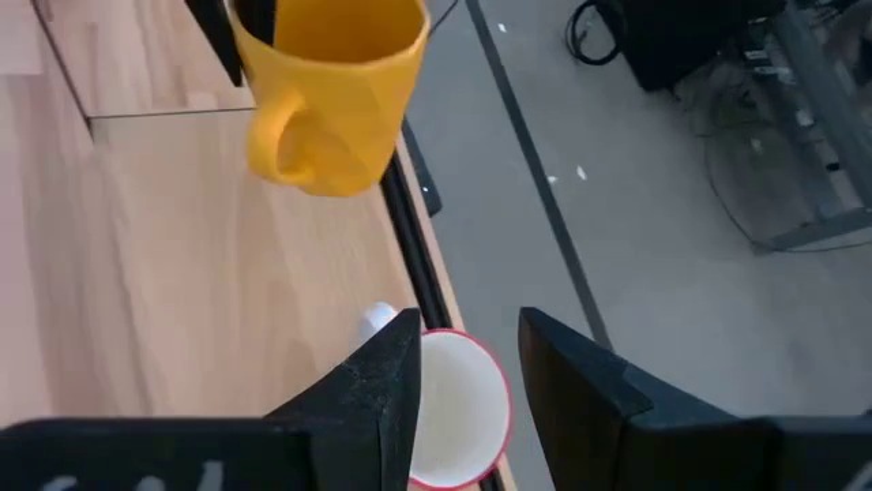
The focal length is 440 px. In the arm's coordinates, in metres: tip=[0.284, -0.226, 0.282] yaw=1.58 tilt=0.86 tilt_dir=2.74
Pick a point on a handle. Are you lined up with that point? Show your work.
Handle: at (274, 113)
Spot straight below the gripper: (305, 395)
Offset right in the image ≈ -0.054 m
Offset up in the image ≈ 0.097 m
Image right, in the arm's axes = (cos(yaw), sin(yaw)) = (cos(1.58), sin(1.58)) = (-0.009, 1.000)
Image up, in the arm's axes = (-sin(yaw), cos(yaw)) = (-1.000, -0.009)
Move = offset right × image right + offset up × image up = -0.054 × (-0.009, 1.000) + 0.097 × (-1.000, -0.009) = (-0.097, -0.055) m
New position = tip + move = (0.284, -0.226) + (-0.097, -0.055) = (0.187, -0.281) m
Length of the move = √((-0.097)² + (-0.055)²) = 0.112 m
Lined up (within 0.02 m)? 0.112 ≥ 0.02, so no
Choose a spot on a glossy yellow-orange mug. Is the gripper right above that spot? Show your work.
Glossy yellow-orange mug: at (331, 77)
Spot straight below the gripper: (305, 395)
Offset right in the image ≈ -0.036 m, after correcting for the viewing angle (in raw pixels, the point is right of the landing spot)
Offset up in the image ≈ 0.109 m
Image right, in the arm's axes = (cos(yaw), sin(yaw)) = (cos(1.58), sin(1.58)) = (-0.009, 1.000)
Image up, in the arm's axes = (-sin(yaw), cos(yaw)) = (-1.000, -0.009)
Move = offset right × image right + offset up × image up = -0.036 × (-0.009, 1.000) + 0.109 × (-1.000, -0.009) = (-0.109, -0.037) m
New position = tip + move = (0.284, -0.226) + (-0.109, -0.037) = (0.175, -0.263) m
Length of the move = √((-0.109)² + (-0.037)²) = 0.115 m
Lined up (within 0.02 m)? 0.115 ≥ 0.02, so no
